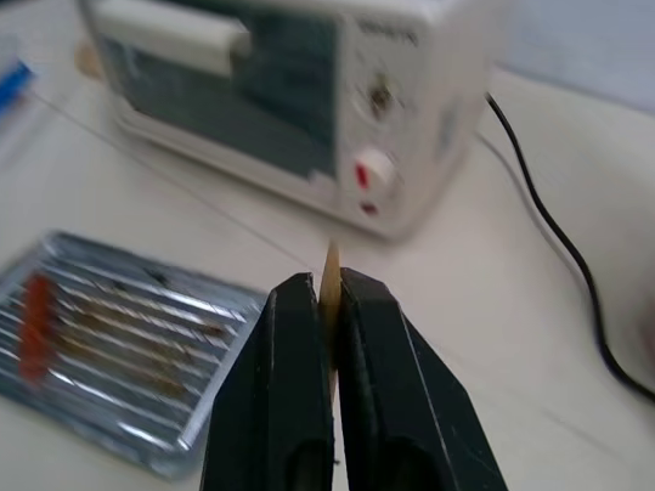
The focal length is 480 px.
Which has the larger depth value, the spot at (419, 404) or the spot at (410, 180)? Answer in a sentence.
For the spot at (419, 404) versus the spot at (410, 180), the deeper object is the spot at (410, 180).

Where along the depth axis is the spot at (178, 12), counting from the camera? (Unit: inches) Answer in a sentence.
By my estimate, the spot at (178, 12) is 13.3 inches from the camera.

How much greater is the camera distance to the spot at (248, 158) than to the spot at (630, 340)? (Unit: inches) Answer in a sentence.
The spot at (248, 158) is farther from the camera than the spot at (630, 340) by 2.5 inches.

Checking: how far is the spot at (371, 393) from my camera right now? (Unit: inches) Answer in a sentence.
The camera depth at the spot at (371, 393) is 2.5 inches.

What's the depth to the spot at (125, 265)? (Unit: inches) Answer in a sentence.
Along the camera's viewing axis, the spot at (125, 265) is 15.6 inches out.

Next, the distance between the spot at (125, 265) and the spot at (419, 404). (Unit: inches) Answer in a sentence.
The real-world distance between the spot at (125, 265) and the spot at (419, 404) is approximately 14.9 inches.

